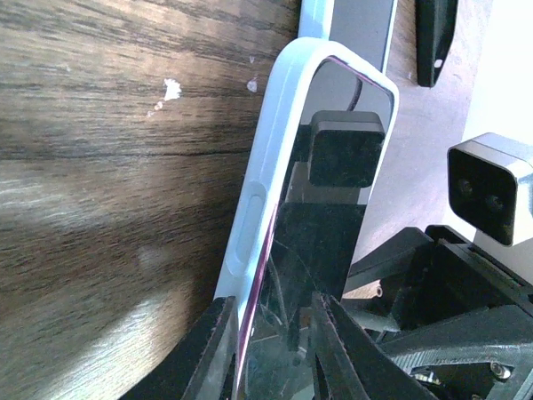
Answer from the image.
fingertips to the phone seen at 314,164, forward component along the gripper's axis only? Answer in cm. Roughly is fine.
Roughly 2 cm.

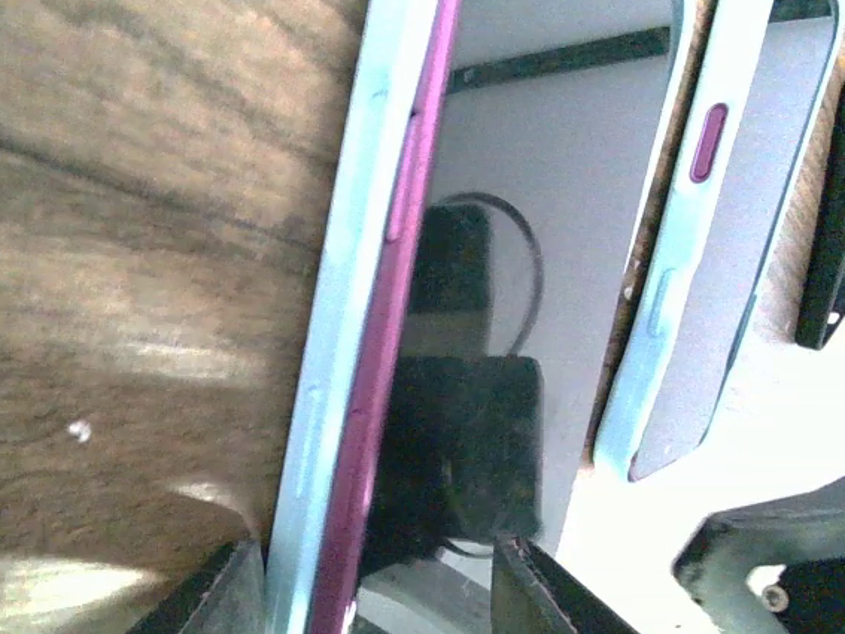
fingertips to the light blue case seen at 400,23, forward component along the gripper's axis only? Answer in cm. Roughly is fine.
Roughly 2 cm.

